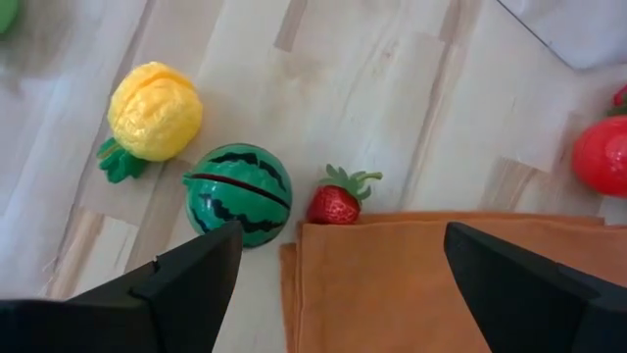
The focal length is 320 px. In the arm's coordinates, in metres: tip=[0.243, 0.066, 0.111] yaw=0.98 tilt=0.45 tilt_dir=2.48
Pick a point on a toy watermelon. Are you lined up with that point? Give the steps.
Toy watermelon: at (238, 182)
Where the gripper would land: (328, 224)
Error right in the image ≈ -0.049 m
Error up in the image ≈ 0.023 m
Image right, in the arm's axes = (cos(yaw), sin(yaw)) = (cos(0.98), sin(0.98)) = (0.557, 0.830)
Image up, in the arm's axes = (-sin(yaw), cos(yaw)) = (-0.830, 0.557)
Move = error right × image right + error up × image up = -0.049 × (0.557, 0.830) + 0.023 × (-0.830, 0.557) = (-0.046, -0.028) m
Target = tip + move = (0.243, 0.066) + (-0.046, -0.028) = (0.197, 0.038) m
Distance to move = √((-0.046)² + (-0.028)²) = 0.054 m
Lined up (within 0.02 m)? 0.054 ≥ 0.02, so no
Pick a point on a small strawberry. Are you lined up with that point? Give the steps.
Small strawberry: at (334, 209)
Where the gripper would land: (328, 224)
Error right in the image ≈ 0.003 m
Error up in the image ≈ 0.009 m
Image right, in the arm's axes = (cos(yaw), sin(yaw)) = (cos(0.98), sin(0.98)) = (0.557, 0.830)
Image up, in the arm's axes = (-sin(yaw), cos(yaw)) = (-0.830, 0.557)
Move = error right × image right + error up × image up = 0.003 × (0.557, 0.830) + 0.009 × (-0.830, 0.557) = (-0.006, 0.008) m
Target = tip + move = (0.243, 0.066) + (-0.006, 0.008) = (0.237, 0.074) m
Distance to move = √((-0.006)² + 0.008²) = 0.010 m
Lined up (within 0.02 m)? 0.010 < 0.02, so yes
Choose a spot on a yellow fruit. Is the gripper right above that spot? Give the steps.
Yellow fruit: at (155, 109)
Where the gripper would land: (328, 224)
Error right in the image ≈ -0.098 m
Error up in the image ≈ 0.065 m
Image right, in the arm's axes = (cos(yaw), sin(yaw)) = (cos(0.98), sin(0.98)) = (0.557, 0.830)
Image up, in the arm's axes = (-sin(yaw), cos(yaw)) = (-0.830, 0.557)
Move = error right × image right + error up × image up = -0.098 × (0.557, 0.830) + 0.065 × (-0.830, 0.557) = (-0.109, -0.045) m
Target = tip + move = (0.243, 0.066) + (-0.109, -0.045) = (0.134, 0.021) m
Distance to move = √((-0.109)² + (-0.045)²) = 0.118 m
Lined up (within 0.02 m)? 0.118 ≥ 0.02, so no
